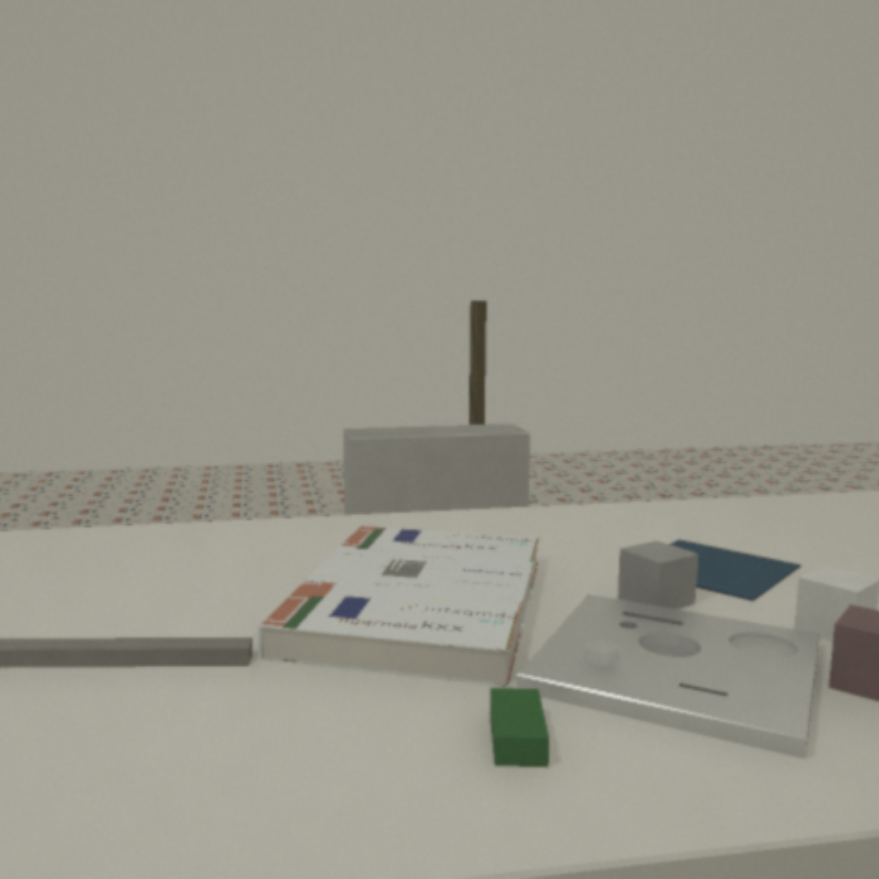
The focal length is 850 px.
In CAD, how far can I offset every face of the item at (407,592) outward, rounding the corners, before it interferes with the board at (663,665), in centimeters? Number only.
0.6
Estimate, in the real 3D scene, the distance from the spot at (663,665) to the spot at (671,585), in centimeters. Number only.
12.0
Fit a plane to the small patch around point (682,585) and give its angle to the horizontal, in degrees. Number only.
90
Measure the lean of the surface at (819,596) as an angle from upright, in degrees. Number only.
0
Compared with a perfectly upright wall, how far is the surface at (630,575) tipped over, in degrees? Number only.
0
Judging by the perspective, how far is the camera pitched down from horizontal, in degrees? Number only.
10
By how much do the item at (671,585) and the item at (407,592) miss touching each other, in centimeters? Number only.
6.5
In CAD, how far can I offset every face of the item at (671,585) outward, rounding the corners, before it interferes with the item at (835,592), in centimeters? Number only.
7.0
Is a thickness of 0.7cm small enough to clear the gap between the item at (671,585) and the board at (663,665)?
Yes.
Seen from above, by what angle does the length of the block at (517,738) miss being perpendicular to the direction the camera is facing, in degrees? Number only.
89
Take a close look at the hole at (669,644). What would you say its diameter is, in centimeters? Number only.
3.8
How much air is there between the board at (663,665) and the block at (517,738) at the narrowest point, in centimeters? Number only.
2.1
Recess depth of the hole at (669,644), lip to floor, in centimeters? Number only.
0.9
